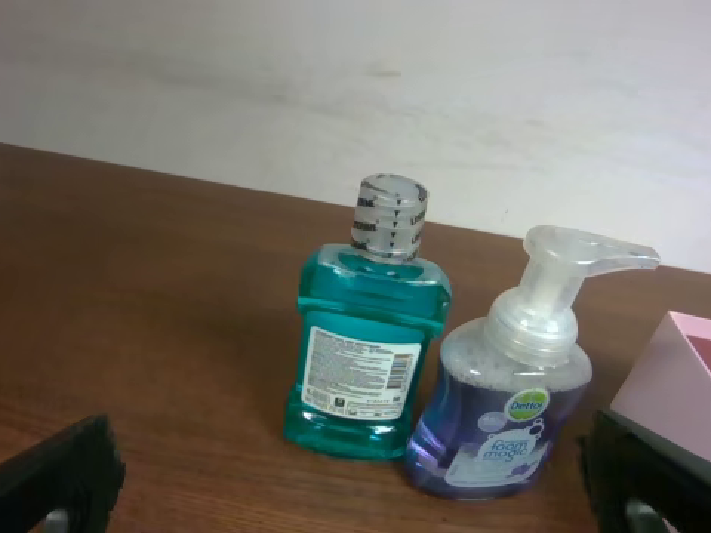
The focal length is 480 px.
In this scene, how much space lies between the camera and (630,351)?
44.0cm

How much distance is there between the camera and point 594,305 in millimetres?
504

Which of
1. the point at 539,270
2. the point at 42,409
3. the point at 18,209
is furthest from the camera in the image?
the point at 18,209

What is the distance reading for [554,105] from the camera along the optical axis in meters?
0.545

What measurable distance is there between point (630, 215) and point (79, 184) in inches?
26.60

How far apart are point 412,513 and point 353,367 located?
0.303ft

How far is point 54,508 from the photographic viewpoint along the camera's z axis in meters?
0.076

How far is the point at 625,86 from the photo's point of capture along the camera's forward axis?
0.526 metres

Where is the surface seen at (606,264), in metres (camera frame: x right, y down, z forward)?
(0.111, -0.001, 0.212)

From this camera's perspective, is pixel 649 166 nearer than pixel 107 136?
Yes

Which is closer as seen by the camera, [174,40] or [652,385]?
[652,385]

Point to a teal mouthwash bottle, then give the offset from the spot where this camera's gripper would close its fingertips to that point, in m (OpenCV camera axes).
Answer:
[369,363], offset (0.008, 0.016, 0.155)

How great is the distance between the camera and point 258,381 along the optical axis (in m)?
0.336

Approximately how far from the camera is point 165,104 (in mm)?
594

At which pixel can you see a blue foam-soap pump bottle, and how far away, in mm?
(510, 400), 235 mm

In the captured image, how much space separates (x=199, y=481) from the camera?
10.41 inches

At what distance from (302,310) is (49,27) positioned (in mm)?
553

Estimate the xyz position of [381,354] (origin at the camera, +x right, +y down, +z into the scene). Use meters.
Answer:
(0.013, 0.045, 0.247)

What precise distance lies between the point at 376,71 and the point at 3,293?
1.392 ft
